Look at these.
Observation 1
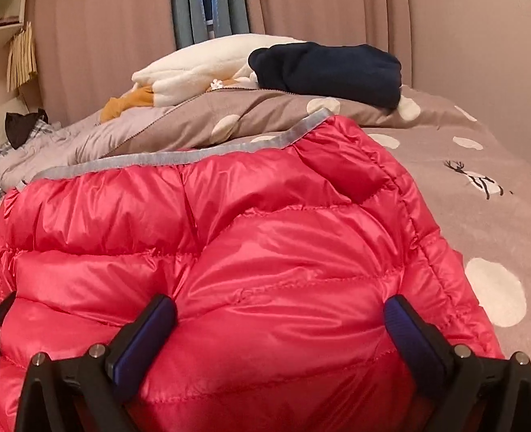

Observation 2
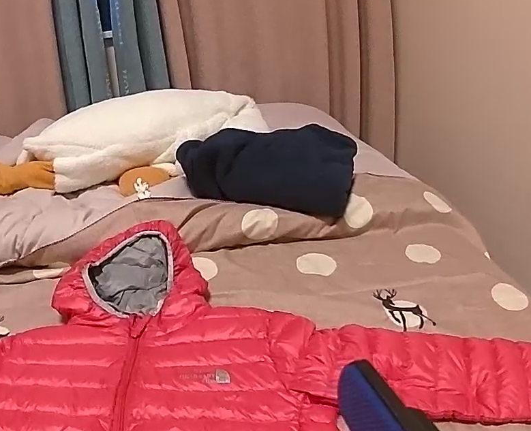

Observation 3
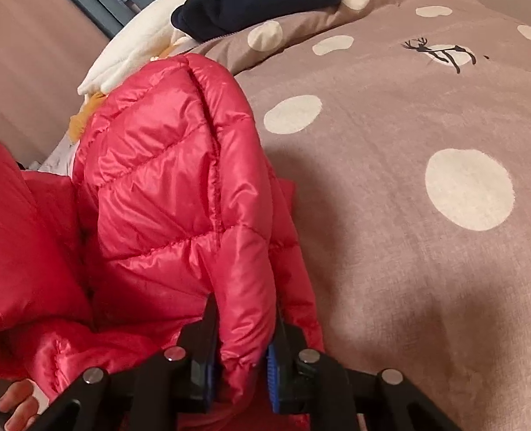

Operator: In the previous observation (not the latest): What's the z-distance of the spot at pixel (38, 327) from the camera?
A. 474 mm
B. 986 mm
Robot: A
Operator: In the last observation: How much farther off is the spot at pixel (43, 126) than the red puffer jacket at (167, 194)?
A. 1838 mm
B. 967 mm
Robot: B
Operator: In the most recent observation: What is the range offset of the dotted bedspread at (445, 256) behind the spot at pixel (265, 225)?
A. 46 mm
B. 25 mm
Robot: B
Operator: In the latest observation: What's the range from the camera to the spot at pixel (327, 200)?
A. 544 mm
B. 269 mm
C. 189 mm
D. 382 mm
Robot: C
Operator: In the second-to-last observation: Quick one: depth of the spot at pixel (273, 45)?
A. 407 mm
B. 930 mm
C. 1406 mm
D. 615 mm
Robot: C
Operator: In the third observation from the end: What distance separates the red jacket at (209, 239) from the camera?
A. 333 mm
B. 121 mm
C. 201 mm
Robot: B
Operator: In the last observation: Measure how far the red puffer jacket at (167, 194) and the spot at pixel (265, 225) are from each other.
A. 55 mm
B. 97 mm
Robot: A
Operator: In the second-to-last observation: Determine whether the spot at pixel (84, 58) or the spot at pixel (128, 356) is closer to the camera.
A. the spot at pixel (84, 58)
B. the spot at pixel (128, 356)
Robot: B
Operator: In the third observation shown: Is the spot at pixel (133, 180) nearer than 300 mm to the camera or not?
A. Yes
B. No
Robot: A
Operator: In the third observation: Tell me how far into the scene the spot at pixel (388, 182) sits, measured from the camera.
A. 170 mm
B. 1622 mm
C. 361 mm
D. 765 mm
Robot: A
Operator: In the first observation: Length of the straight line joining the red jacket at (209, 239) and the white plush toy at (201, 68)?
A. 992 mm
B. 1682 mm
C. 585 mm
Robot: C
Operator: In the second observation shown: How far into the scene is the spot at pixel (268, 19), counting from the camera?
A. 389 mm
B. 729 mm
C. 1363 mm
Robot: C
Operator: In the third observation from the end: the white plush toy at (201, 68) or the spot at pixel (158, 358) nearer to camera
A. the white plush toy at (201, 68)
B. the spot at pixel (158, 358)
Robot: B
